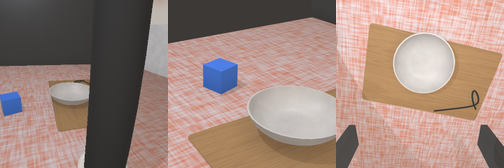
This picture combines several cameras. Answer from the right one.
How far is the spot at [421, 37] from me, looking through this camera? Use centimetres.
About 38.4 centimetres.
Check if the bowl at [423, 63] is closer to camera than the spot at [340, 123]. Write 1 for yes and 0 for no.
1
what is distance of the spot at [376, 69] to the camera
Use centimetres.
About 43.2 centimetres.
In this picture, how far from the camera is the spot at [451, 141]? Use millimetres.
About 532 millimetres.
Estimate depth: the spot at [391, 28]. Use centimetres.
About 39.4 centimetres.
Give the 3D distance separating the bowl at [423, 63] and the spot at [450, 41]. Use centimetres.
About 9.1 centimetres.
